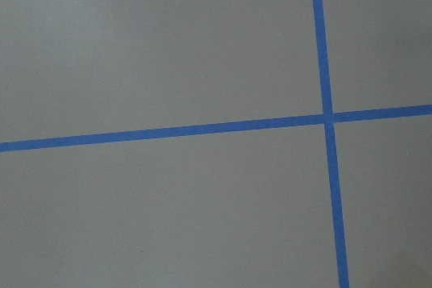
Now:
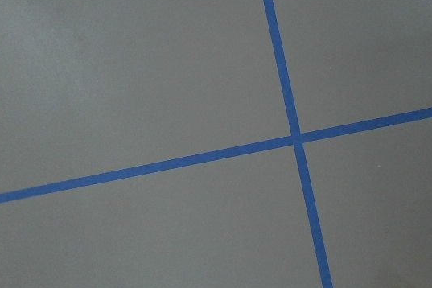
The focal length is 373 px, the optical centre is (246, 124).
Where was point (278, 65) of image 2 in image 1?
[318, 42]
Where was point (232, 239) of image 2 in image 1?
[253, 210]
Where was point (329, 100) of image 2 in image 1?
[365, 82]
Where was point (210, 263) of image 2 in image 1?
[228, 231]
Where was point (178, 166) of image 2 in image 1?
[206, 132]
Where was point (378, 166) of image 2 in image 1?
[407, 154]
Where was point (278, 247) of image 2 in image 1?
[298, 222]
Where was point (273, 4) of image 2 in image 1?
out of view
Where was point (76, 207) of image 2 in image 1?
[100, 162]
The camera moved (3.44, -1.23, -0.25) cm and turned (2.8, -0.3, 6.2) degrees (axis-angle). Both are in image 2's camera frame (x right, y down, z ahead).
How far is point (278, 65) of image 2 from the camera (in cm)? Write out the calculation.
In image 1: (318, 42)
Lens distortion: small
Without the rotation = (318, 42) rotated by (-2.8, 0.3, -6.2) degrees = (311, 54)
Shift in x = 311 − 278 = 33 px
Pixels from centre = 311 − 246 = 65 px
Depth = (focal length × move right − pixels from centre × move ahead) ÷ shift = (373 × 3.44 − 65 × (-0.25)) ÷ 33 = (1283.12 − (-16.25)) ÷ 33 = 1299.37 ÷ 33 = 39.4 cm
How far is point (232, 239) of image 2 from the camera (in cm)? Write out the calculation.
In image 1: (253, 210)
Lens distortion: small
Without the rotation = (253, 210) rotated by (-2.8, 0.3, -6.2) degrees = (265, 228)
Shift in x = 265 − 232 = 33 px
Pixels from centre = 265 − 246 = 19 px
Depth = (focal length × move right − pixels from centre × move ahead) ÷ shift = (373 × 3.44 − 19 × (-0.25)) ÷ 33 = (1283.12 − (-4.75)) ÷ 33 = 1287.87 ÷ 33 = 39.0 cm
